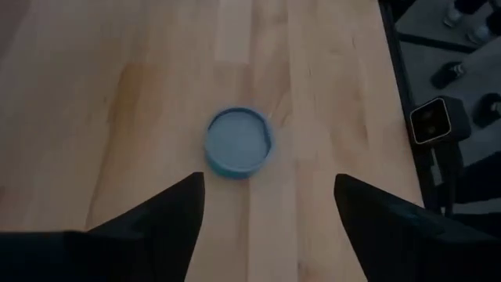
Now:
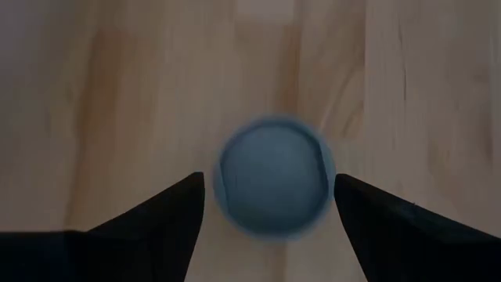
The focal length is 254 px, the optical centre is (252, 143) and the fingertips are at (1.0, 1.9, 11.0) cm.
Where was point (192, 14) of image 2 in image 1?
[188, 56]
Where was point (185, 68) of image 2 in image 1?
[183, 85]
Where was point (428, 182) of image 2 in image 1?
[330, 152]
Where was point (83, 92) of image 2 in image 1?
[114, 98]
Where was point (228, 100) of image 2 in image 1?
[210, 104]
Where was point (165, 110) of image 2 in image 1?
[170, 109]
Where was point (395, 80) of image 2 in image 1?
[309, 98]
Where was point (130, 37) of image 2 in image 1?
[148, 67]
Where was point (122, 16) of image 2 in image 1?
[144, 55]
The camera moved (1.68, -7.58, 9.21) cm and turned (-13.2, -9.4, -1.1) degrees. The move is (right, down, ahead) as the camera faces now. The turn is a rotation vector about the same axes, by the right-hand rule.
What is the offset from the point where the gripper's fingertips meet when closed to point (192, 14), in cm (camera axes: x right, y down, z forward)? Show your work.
In image 1: (188, 56)
Lens distortion: small
With the camera's turn undone = (188, 56) rotated by (13.2, 9.4, 1.1) degrees = (229, -14)
Shift in x = 229 − 192 = 37 px
Pixels from centre = 229 − 252 = -23 px
Depth = (focal length × move right − pixels from centre × move ahead) ÷ shift = (254 × 1.68 − (-23) × 9.21) ÷ 37 = (426.72 − (-211.83)) ÷ 37 = 638.55 ÷ 37 = 17.3 cm
Right of the camera = (x − centre x) × depth ÷ focal length = (192 − 252) × 17.3 ÷ 254 = -4.1 cm
Down from the camera = (y − centre y) × depth ÷ focal length = (14 − 143) × 17.3 ÷ 254 = -8.8 cm
Offset = (right, down, depth) − fingertips = (-4.1, -8.8, 17.3) − (1.0, 1.9, 11.0) = (-5.1, -10.7, 6.3) cm
Is that point where the fingertips would close? no
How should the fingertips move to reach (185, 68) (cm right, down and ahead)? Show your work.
In image 1: (183, 85)
Lens distortion: small
With the camera's turn undone = (183, 85) rotated by (13.2, 9.4, 1.1) degrees = (224, 21)
Shift in y = 21 − 68 = -47 px
Pixels from centre = 21 − 143 = -122 px
Depth = (focal length × move down − pixels from centre × move ahead) ÷ shift = (254 × (-7.58) − (-122) × 9.21) ÷ (-47) = (-1925.32 − (-1123.62)) ÷ (-47) = -801.7 ÷ (-47) = 17.1 cm
Right of the camera = (x − centre x) × depth ÷ focal length = (185 − 252) × 17.1 ÷ 254 = -4.5 cm
Down from the camera = (y − centre y) × depth ÷ focal length = (68 − 143) × 17.1 ÷ 254 = -5.0 cm
Offset = (right, down, depth) − fingertips = (-4.5, -5.0, 17.1) − (1.0, 1.9, 11.0) = (-5.5, -6.9, 6.1) cm
Is that point where the fingertips would close? no
